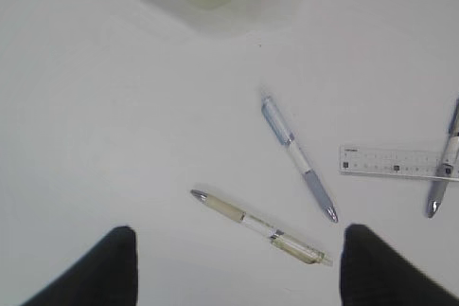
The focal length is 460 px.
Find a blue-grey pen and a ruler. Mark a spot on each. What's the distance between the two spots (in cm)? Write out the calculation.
Blue-grey pen: at (286, 137), depth ≈ 46.2 cm
Ruler: at (358, 160), depth ≈ 47.2 cm
Offset in the image plane ≈ 7.7 cm
Depth offset = 47.2 - 46.2 = 1.0 cm
Total distance = √(offset in the image plane² + depth offset²) = √(7.7² + 1.0²) = 7.8 cm
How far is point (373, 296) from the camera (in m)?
0.096
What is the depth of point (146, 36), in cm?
47.2
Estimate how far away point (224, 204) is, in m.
0.445
